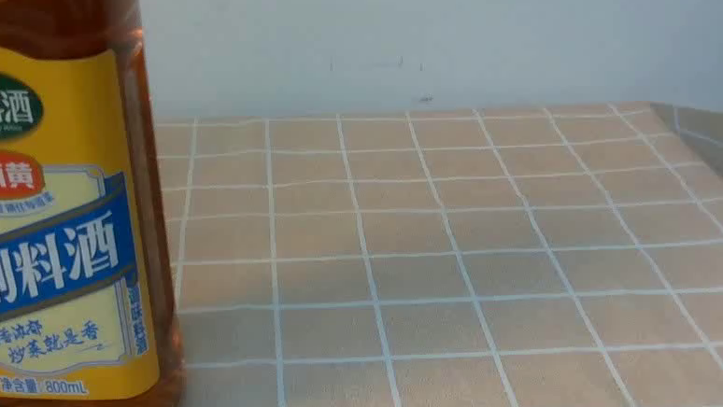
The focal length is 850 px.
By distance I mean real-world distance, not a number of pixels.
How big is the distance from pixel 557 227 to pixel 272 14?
23.5 centimetres

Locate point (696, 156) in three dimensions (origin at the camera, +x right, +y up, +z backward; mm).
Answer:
(208, 29, -547)

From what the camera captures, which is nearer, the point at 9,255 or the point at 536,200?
the point at 9,255

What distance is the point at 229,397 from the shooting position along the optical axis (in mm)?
352

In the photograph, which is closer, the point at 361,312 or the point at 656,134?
the point at 361,312

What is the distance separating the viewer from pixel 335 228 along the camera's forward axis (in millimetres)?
471

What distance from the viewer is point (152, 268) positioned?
287 mm

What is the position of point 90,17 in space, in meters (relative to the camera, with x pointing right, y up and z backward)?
(-0.074, 0.051, -0.231)

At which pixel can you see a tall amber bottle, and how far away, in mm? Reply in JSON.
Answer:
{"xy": [21, 188], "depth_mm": 250}

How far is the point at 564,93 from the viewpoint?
2.049 ft

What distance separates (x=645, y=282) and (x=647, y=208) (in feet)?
0.249

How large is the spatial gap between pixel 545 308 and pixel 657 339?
0.166 ft

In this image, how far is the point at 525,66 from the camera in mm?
609

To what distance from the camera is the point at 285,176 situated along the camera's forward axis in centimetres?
52.3

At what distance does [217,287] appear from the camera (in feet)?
1.382

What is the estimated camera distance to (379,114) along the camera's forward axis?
0.602 meters

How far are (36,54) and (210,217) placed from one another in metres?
0.256
